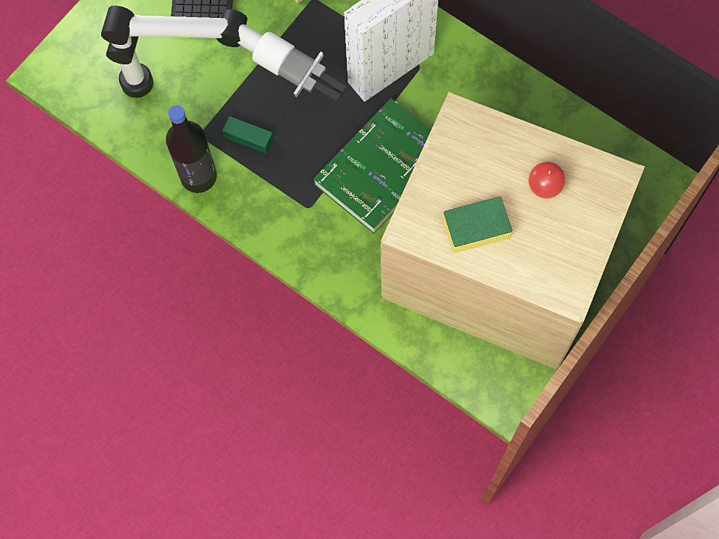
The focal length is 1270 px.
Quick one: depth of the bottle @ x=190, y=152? Maybe 2.43 meters.
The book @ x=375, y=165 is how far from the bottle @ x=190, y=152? My estimate is 0.39 meters.
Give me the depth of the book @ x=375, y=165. Estimated at 2.59 meters.
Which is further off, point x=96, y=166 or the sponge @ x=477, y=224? Point x=96, y=166 is farther.
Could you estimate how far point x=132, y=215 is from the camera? Around 3.37 meters.
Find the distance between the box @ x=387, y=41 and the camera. It's about 2.50 meters away.
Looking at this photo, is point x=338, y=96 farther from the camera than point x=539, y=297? Yes
